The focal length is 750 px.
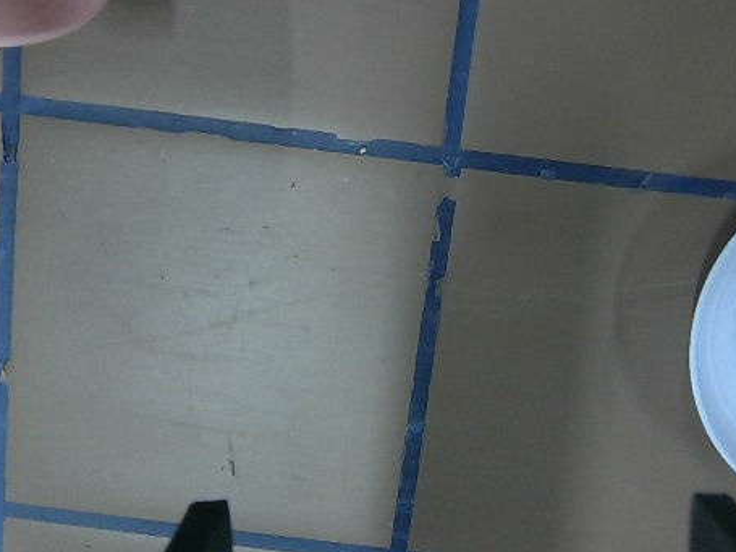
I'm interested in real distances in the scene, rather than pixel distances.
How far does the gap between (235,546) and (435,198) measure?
0.794 feet

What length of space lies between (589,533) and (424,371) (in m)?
0.140

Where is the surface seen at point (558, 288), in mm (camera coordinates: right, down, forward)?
(106, 7, 414)

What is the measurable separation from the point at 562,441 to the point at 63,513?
0.984ft

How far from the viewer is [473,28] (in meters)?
0.386

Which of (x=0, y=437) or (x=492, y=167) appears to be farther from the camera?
(x=0, y=437)

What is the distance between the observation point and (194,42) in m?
0.397

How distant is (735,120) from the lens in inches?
15.26

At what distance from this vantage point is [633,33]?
38.1 cm

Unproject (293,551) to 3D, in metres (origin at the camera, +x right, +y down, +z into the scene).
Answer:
(-0.044, 0.165, 0.459)

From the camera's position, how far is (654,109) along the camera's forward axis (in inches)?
15.31

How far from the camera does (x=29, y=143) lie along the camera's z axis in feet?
1.359

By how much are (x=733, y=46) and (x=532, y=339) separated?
0.189 metres

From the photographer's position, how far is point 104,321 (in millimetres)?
435

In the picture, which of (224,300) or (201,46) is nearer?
(201,46)

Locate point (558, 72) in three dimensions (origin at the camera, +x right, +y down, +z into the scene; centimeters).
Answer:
(10.1, -10.8, 38.8)

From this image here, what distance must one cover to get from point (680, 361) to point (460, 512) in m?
0.155

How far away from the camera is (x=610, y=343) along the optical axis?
41.9cm

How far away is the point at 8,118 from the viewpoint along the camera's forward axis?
0.412m

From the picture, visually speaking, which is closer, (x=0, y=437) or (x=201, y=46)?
(x=201, y=46)

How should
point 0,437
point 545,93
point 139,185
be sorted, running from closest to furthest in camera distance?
point 545,93 < point 139,185 < point 0,437

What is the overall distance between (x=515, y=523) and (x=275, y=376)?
0.546 feet

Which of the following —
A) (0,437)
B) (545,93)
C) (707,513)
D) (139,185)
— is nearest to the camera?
(707,513)
